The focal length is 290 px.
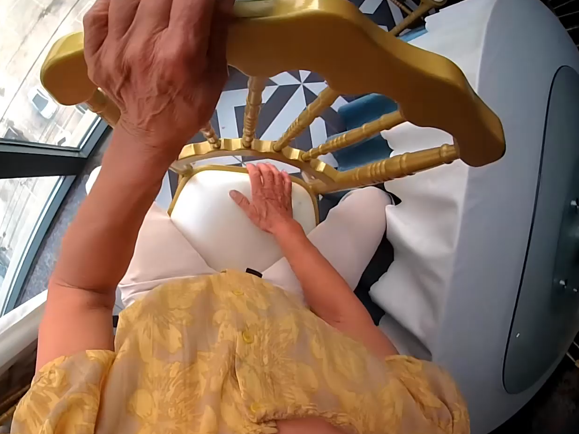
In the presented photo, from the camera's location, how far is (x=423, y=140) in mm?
631

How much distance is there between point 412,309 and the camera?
0.54 m

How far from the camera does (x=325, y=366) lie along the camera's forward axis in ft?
0.83

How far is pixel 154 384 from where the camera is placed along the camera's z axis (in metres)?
0.20

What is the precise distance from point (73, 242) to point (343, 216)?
56.9cm

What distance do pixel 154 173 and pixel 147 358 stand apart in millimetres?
168

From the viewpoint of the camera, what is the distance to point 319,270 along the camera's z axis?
50.1 centimetres

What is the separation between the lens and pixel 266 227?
0.57m

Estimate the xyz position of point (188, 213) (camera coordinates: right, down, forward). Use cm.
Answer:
(-21.9, -0.6, 59.5)

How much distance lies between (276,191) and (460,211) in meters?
0.37

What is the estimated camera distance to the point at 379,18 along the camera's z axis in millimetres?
1064

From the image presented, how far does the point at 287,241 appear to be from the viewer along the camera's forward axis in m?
0.54

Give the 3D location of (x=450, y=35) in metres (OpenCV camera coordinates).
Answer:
(0.435, -0.429, 0.530)

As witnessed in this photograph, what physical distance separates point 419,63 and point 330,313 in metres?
0.39

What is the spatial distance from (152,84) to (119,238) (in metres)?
0.15

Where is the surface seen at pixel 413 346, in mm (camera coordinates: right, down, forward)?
(303, 298, 578)

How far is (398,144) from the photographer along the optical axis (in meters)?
0.66
